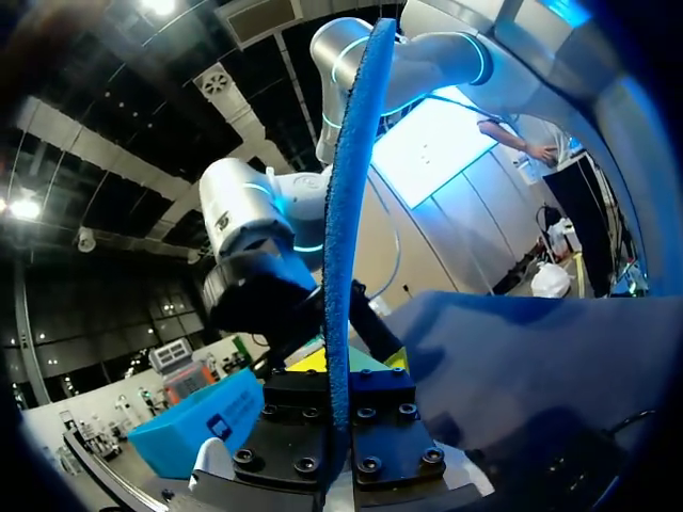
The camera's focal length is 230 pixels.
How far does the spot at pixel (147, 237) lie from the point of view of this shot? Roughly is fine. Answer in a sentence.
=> It's roughly 4.8 m from the lens.
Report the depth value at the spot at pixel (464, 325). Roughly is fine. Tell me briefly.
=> Estimated at 0.4 m.
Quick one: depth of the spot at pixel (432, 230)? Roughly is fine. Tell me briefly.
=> 1.9 m from the camera.
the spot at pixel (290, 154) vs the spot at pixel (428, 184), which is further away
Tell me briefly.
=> The spot at pixel (290, 154).
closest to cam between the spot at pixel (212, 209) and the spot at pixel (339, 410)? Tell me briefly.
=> Looks like the spot at pixel (339, 410).
